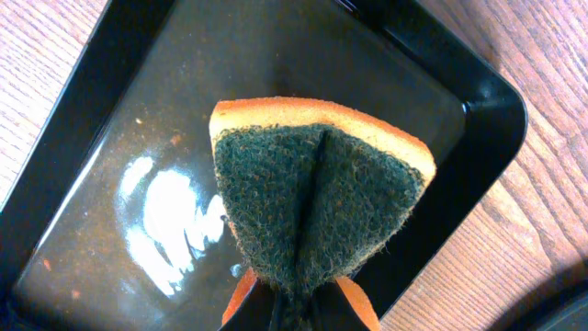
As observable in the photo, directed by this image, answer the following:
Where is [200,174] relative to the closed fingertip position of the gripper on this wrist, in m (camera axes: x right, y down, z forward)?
(-0.055, -0.029, 0.078)

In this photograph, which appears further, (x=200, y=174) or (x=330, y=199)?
(x=200, y=174)

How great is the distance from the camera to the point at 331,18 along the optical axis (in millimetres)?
159

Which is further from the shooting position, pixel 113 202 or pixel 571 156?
pixel 571 156

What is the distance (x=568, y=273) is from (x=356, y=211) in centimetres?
26.0

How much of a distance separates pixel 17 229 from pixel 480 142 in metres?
0.247

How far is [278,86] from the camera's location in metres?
0.166

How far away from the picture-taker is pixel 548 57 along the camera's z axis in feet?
0.598

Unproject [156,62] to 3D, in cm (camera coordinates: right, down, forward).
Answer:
(-7.3, -5.4, 15.5)

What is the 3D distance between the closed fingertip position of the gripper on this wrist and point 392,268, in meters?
0.105

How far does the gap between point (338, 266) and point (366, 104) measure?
121 mm

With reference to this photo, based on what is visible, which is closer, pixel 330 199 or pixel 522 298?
pixel 330 199

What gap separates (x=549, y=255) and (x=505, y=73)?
144mm

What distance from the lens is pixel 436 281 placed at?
0.708ft

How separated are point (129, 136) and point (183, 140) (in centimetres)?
2.9

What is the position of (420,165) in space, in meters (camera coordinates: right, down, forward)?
(0.028, 0.000, 0.068)

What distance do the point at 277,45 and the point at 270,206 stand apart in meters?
0.116

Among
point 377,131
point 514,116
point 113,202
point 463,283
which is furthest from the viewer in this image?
point 463,283

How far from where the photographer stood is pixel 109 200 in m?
0.171

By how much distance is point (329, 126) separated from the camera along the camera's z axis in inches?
2.77

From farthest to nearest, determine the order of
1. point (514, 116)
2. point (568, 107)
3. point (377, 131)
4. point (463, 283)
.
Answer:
point (463, 283)
point (568, 107)
point (514, 116)
point (377, 131)

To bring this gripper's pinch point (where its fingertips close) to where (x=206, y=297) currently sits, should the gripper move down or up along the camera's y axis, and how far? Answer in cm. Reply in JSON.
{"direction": "down", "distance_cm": 5.3}

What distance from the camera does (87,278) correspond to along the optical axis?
0.182 metres

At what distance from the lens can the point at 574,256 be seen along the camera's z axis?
22.4cm

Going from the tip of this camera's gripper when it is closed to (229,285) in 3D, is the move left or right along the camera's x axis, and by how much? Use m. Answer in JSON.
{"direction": "left", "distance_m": 0.043}

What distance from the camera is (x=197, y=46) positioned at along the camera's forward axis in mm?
156

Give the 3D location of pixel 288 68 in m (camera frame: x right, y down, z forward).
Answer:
(-0.004, -0.053, 0.164)
